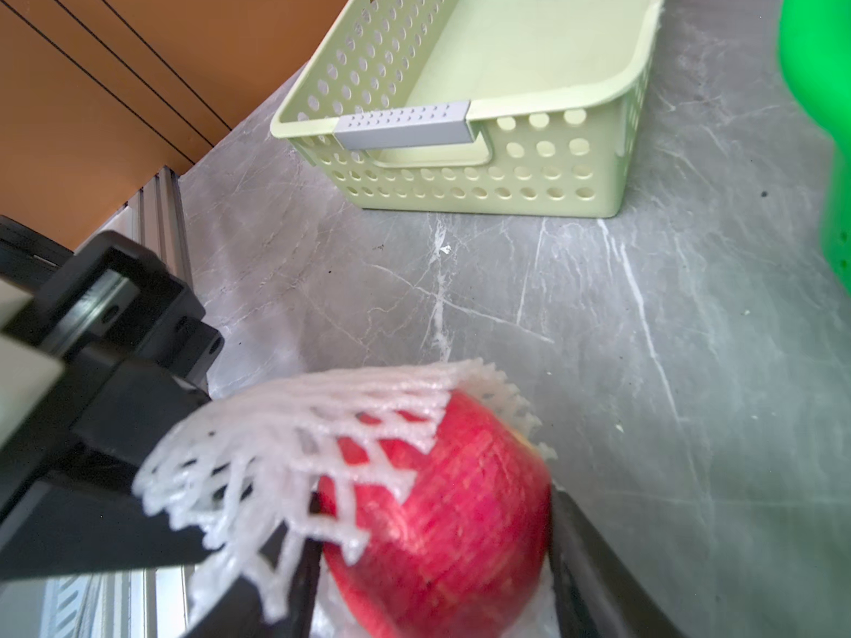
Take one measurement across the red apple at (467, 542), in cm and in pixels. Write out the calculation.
True size ~ 4.2 cm
Opposite edges: (365, 485), (536, 582)
Size in the image = sqrt((536 - 365)**2 + (582 - 485)**2) = 197 px
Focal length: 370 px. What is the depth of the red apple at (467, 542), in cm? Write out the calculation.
Distance = focal length * true size / size in the image = 370 * 4.2 / 197 = 7.9 cm
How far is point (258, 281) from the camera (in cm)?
30.8
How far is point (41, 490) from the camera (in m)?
0.083
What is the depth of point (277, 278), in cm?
29.9
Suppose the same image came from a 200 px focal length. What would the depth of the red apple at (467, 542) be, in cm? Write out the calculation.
Distance = focal length * true size / size in the image = 200 * 4.2 / 197 = 4.3 cm
